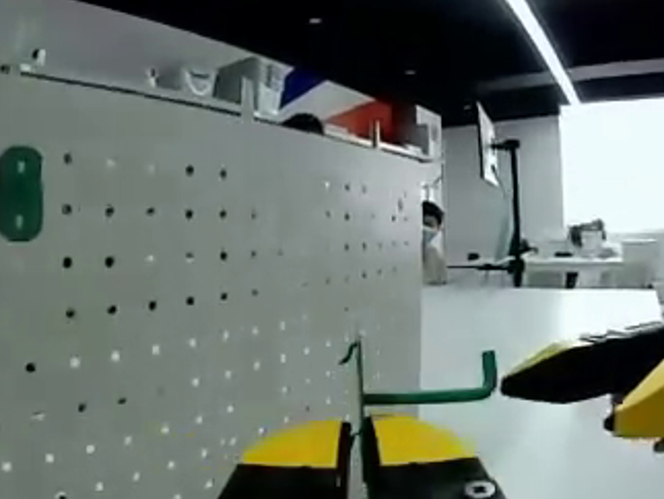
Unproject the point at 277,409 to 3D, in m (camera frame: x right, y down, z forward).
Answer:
(-0.041, 0.120, 0.310)

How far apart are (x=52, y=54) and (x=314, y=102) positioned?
242.6cm

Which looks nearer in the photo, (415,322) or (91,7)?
(415,322)

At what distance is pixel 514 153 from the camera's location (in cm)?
206.9

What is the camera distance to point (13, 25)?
1.861 meters

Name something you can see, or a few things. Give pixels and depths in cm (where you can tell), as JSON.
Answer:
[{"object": "white perforated mounting plate", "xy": [157, 392], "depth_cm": 23.3}, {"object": "white bench", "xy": [547, 413]}, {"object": "green hook", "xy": [425, 396]}]

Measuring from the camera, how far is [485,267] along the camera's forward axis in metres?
2.071

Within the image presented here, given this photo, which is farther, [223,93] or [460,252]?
[460,252]

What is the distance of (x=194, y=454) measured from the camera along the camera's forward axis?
251mm

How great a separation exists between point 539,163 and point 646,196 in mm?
1440

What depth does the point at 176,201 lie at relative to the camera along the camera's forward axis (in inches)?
9.51

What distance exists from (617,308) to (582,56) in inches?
147.15

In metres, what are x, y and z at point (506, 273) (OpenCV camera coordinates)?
(0.913, 0.135, 2.171)

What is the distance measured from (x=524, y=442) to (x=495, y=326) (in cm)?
72.7

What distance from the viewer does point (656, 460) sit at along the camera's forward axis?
38.6 centimetres

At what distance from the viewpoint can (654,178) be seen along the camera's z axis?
161.59 inches

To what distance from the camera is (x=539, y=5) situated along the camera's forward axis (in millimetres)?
2947

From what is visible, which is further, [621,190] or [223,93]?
[621,190]
